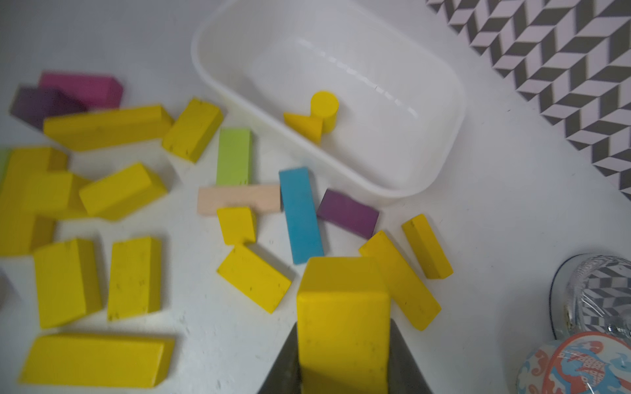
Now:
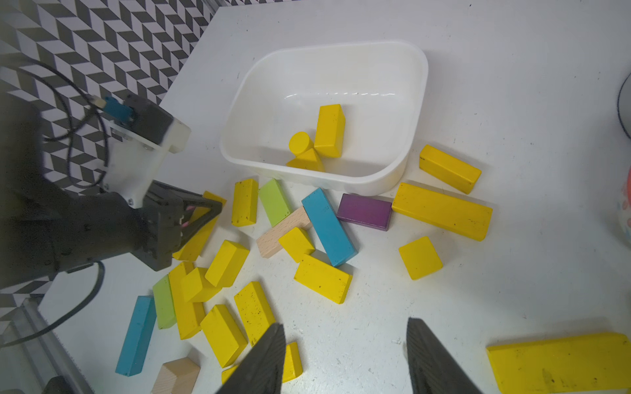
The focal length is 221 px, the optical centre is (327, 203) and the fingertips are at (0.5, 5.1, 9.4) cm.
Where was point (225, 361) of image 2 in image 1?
[50, 323]
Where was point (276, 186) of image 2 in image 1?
[247, 138]
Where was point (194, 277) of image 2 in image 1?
[59, 183]
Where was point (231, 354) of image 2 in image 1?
[66, 317]
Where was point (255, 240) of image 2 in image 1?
[185, 186]
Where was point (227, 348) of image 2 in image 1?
[64, 307]
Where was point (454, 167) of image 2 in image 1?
[433, 249]
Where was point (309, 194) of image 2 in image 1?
[291, 169]
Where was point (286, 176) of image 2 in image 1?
[266, 133]
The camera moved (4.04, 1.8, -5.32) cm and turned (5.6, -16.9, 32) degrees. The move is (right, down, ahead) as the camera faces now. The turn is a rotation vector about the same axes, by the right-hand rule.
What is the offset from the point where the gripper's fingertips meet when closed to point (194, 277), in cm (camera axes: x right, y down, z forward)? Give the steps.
Match in image 1: (59, 183)
Lens distortion: small, but non-square pixels can throw off triangulation
Depth by eye: about 28.1 cm
Right of the camera: about -17.0 cm
Down from the camera: about 8.8 cm
Offset = (right, down, depth) - fingertips = (-17.0, 8.8, 28.1) - (0.5, 5.1, 9.4) = (-17.5, 3.7, 18.7) cm
Between the fingers? no
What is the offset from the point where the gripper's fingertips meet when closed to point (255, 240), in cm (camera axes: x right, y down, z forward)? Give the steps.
Match in image 1: (185, 186)
Lens distortion: small
Without the rotation = (185, 186) rotated by (-5.6, 16.9, -32) degrees = (277, 260)
Disparity in x = 277 - 255 = 22 px
Pixels from centre = 277 - 327 = -50 px
Depth = (focal length * move right - pixels from centre * move ahead) / disparity = (221 * 4.04 - (-50) * (-5.32)) / 22 = (892.84 - 266) / 22 = 626.84 / 22 = 28.5 cm
Right of the camera: about -9.3 cm
Down from the camera: about 4.5 cm
Offset = (right, down, depth) - fingertips = (-9.3, 4.5, 28.5) - (0.5, 5.1, 9.4) = (-9.8, -0.6, 19.1) cm
Between the fingers? no
